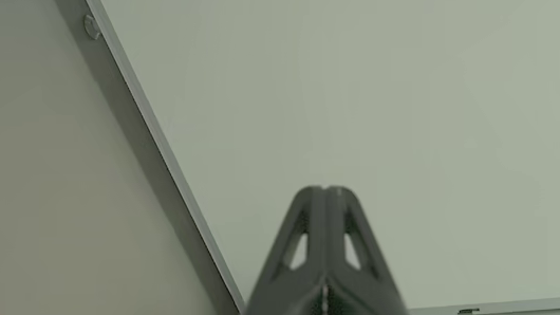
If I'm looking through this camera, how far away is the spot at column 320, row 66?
Approximately 68.2 cm.
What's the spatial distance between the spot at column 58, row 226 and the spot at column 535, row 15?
About 64.2 cm apart.
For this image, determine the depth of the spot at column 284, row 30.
66.7 cm from the camera.
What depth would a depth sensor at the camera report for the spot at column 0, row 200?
Roughly 60.3 cm from the viewpoint.
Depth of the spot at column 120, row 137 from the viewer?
83.0 cm, roughly.
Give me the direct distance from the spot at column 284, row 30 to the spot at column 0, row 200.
About 39.4 cm, straight-line.
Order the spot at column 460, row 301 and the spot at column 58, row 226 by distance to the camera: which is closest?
The spot at column 58, row 226, by the look of it.
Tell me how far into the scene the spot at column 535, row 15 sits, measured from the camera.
I'd estimate 58.8 cm.
